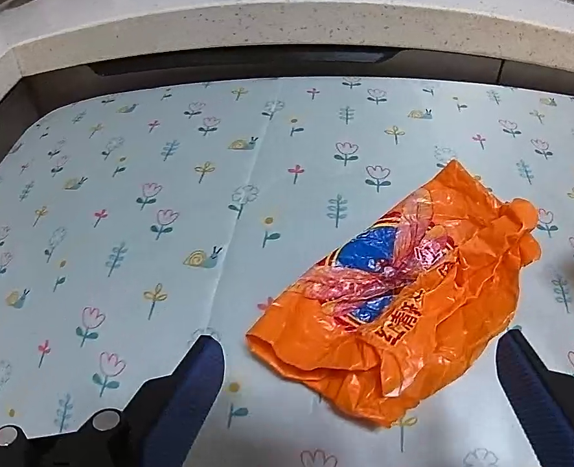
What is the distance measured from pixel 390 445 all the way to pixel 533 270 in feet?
0.406

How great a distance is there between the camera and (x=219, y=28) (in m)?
0.306

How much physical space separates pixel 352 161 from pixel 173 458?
215mm

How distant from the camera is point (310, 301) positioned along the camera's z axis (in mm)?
172

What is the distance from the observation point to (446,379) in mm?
150

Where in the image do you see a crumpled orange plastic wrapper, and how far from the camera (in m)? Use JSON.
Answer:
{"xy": [401, 298], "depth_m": 0.160}

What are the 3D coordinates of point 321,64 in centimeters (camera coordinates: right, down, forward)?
(2.7, -15.0, 33.2)

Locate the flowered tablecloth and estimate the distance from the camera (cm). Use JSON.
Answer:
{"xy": [97, 259], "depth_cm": 22.8}

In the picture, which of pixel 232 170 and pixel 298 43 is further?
pixel 298 43

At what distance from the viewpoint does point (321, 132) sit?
27.9 cm

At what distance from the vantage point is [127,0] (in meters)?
0.339

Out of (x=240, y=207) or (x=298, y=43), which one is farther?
(x=298, y=43)

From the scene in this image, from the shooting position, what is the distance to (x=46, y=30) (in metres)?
0.327

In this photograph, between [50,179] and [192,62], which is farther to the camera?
[192,62]

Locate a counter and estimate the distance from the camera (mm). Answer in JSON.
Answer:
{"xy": [291, 0], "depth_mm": 285}

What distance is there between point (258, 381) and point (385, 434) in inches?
2.39

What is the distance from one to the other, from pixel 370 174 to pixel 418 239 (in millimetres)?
77

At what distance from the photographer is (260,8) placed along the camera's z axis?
29.1cm

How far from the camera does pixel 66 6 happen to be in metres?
0.380

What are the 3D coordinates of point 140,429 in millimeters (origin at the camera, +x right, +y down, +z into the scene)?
(-33, 42, 75)
